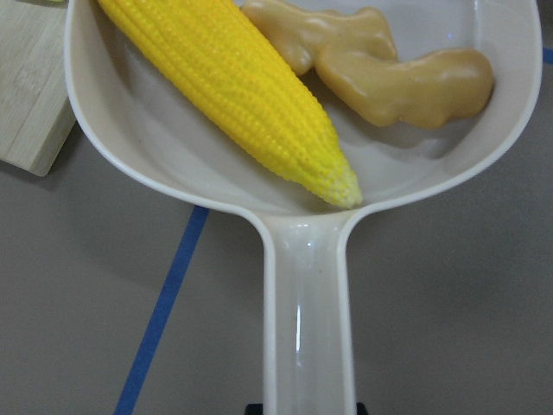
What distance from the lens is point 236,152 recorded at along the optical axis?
230 mm

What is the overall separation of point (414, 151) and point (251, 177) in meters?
0.091

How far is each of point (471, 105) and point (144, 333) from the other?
0.219 m

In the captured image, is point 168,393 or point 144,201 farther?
point 144,201

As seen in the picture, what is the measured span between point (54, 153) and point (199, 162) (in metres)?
0.104

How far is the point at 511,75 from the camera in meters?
0.196

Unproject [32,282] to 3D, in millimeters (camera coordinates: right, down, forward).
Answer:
(-151, 45, 248)

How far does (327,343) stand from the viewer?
0.149 m

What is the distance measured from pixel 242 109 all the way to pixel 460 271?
14.9cm

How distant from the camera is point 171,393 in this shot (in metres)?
0.227

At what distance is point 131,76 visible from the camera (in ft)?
0.743

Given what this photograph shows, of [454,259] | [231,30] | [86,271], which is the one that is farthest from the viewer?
[86,271]

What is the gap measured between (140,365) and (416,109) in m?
0.209

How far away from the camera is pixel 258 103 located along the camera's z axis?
0.205 metres

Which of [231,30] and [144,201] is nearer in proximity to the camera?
[231,30]

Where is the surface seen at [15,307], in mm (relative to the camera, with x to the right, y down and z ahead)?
(-161, 60, 246)

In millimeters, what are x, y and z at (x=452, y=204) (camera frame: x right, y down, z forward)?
(101, -3, 233)

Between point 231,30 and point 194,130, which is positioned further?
point 194,130

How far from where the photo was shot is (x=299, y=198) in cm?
22.2

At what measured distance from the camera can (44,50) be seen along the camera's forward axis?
10.36 inches

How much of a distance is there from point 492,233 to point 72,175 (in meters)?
0.259

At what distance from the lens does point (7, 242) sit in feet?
0.839

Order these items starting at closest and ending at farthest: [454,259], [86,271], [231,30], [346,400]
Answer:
[346,400], [231,30], [454,259], [86,271]
